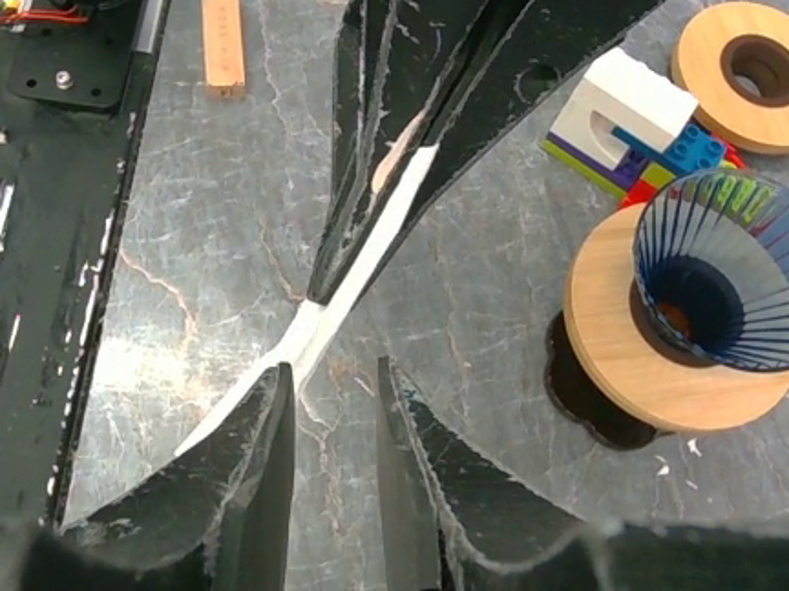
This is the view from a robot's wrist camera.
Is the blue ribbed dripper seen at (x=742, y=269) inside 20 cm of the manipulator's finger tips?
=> Nope
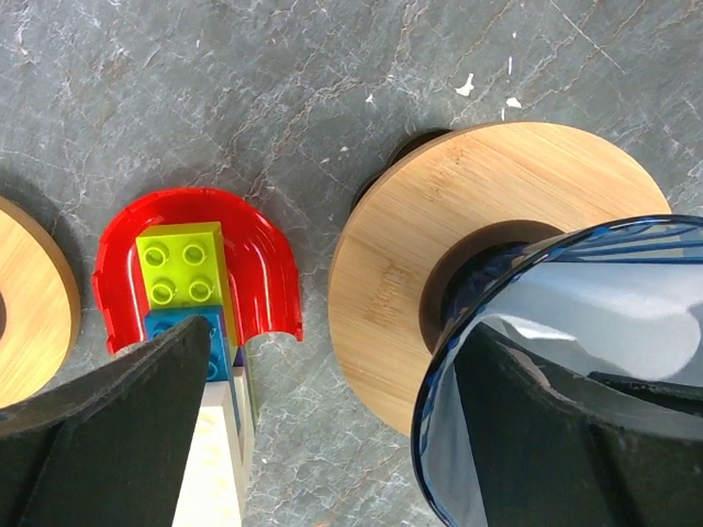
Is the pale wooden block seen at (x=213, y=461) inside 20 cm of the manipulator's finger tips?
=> Yep
